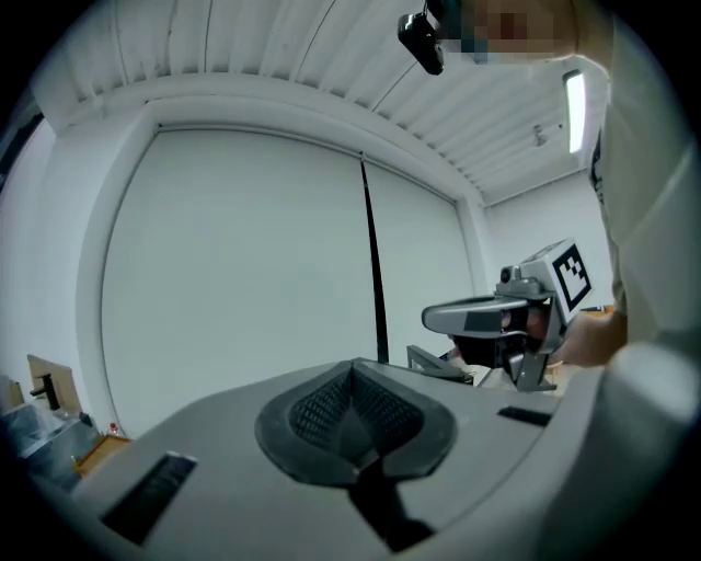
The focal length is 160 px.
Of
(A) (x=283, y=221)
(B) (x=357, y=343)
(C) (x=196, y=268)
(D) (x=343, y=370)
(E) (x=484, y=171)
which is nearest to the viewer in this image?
(D) (x=343, y=370)

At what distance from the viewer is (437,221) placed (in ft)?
5.926

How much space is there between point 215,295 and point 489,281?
2869 millimetres

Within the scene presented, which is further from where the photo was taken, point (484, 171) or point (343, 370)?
point (484, 171)

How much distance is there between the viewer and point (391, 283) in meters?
1.268

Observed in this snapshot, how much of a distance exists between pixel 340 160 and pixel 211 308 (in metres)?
1.451

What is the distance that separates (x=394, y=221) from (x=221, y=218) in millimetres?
1316

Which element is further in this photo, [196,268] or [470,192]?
[470,192]

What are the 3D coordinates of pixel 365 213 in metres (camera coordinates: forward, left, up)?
(1.282, -0.126, 0.549)

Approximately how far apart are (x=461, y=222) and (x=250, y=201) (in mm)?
2657

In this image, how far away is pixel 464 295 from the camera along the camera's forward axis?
1.849 metres

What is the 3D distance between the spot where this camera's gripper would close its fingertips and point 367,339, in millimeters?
1066

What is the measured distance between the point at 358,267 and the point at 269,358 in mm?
802

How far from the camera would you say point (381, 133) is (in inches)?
48.92

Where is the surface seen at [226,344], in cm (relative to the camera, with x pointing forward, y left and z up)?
(69.4, 62.6, -32.5)

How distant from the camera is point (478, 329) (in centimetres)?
12.3

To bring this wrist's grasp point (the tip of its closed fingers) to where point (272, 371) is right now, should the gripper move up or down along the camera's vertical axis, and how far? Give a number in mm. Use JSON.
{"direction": "down", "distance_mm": 442}

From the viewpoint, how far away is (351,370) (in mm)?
101

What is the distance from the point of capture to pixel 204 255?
0.700 meters

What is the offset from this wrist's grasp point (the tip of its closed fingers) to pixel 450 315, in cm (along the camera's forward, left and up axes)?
(2.7, -8.5, 2.2)

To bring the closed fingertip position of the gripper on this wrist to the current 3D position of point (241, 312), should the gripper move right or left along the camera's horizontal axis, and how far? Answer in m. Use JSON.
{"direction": "left", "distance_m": 0.568}

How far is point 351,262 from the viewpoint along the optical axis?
3.741 feet

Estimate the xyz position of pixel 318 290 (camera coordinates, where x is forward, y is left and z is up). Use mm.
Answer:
(991, 192, -63)

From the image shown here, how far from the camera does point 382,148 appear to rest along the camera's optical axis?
1.307m

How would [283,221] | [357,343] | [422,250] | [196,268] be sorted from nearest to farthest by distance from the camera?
[196,268], [283,221], [357,343], [422,250]

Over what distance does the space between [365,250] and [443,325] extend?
1114mm

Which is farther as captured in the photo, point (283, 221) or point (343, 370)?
point (283, 221)
